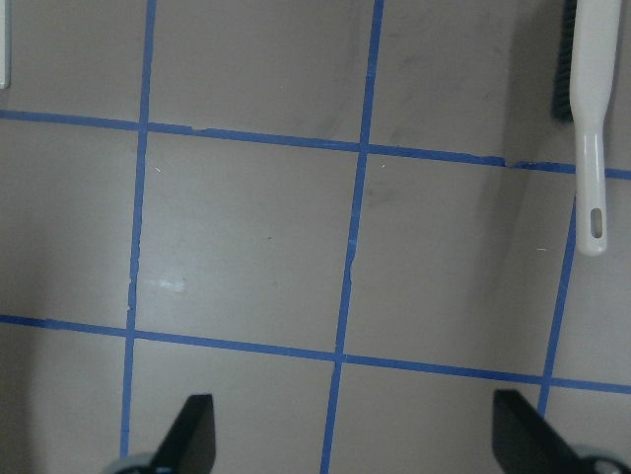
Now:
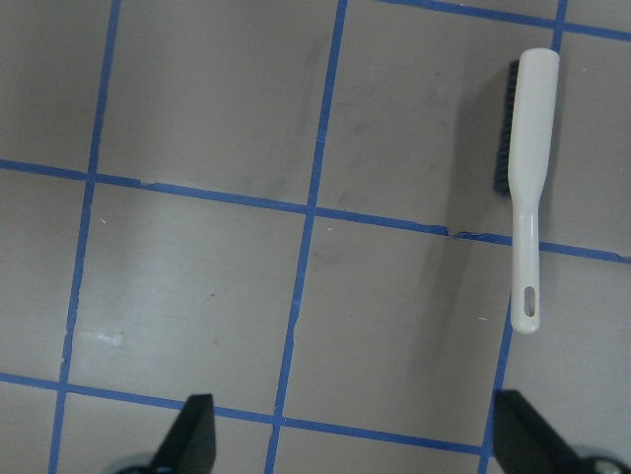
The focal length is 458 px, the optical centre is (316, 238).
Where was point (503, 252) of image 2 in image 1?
[561, 180]
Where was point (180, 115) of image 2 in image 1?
[227, 57]
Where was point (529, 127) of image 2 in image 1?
[592, 44]
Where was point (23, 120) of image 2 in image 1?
[72, 74]
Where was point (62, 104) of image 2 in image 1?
[110, 54]
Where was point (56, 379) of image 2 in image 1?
[124, 326]
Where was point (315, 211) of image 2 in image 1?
[368, 149]
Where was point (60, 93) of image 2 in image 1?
[107, 43]
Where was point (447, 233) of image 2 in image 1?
[503, 164]
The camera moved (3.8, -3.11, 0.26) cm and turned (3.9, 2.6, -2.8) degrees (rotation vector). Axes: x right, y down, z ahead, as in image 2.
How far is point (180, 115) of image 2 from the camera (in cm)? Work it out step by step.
In image 1: (227, 57)
Lens distortion: small
Corrected for the turn = (227, 57) rotated by (-3.9, -2.6, 2.8) degrees = (216, 86)
Disparity in x = 216 - 180 = 36 px
Pixels from centre = 216 - 316 = -100 px
Depth = (focal length * move right - pixels from centre * move ahead) / disparity = (458 * 3.8 - (-100) * 0.26) / 36 = (1740.4 - (-26)) / 36 = 1766.4 / 36 = 49.1 cm
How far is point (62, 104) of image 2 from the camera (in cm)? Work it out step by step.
In image 1: (110, 54)
Lens distortion: small
Corrected for the turn = (110, 54) rotated by (-3.9, -2.6, 2.8) degrees = (99, 76)
Disparity in x = 99 - 62 = 37 px
Pixels from centre = 99 - 316 = -217 px
Depth = (focal length * move right - pixels from centre * move ahead) / disparity = (458 * 3.8 - (-217) * 0.26) / 37 = (1740.4 - (-56.42)) / 37 = 1796.82 / 37 = 48.6 cm
